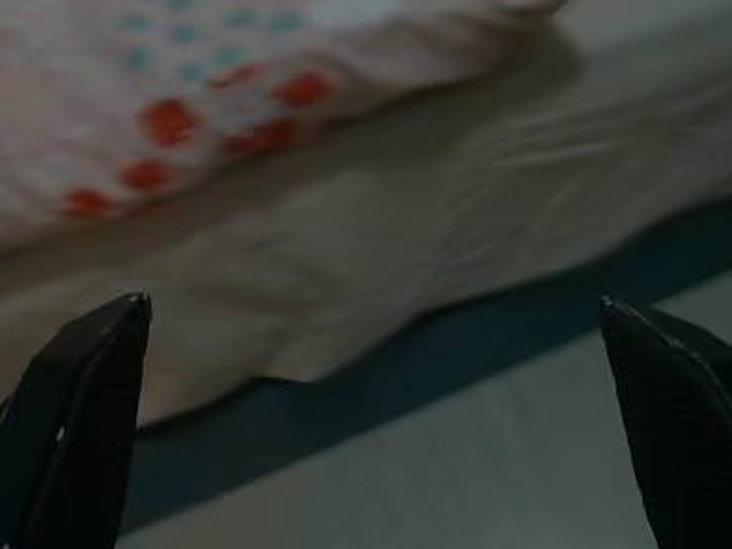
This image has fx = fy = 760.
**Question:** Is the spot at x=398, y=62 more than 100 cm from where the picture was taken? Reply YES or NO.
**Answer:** NO

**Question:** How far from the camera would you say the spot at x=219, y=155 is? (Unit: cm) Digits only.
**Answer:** 42.3

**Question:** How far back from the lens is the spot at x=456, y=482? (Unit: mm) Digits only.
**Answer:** 819

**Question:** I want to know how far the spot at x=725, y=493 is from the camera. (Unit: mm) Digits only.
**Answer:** 84

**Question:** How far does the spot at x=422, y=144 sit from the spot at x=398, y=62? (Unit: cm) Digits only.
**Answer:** 8.4

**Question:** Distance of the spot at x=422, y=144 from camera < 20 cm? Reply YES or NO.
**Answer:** NO

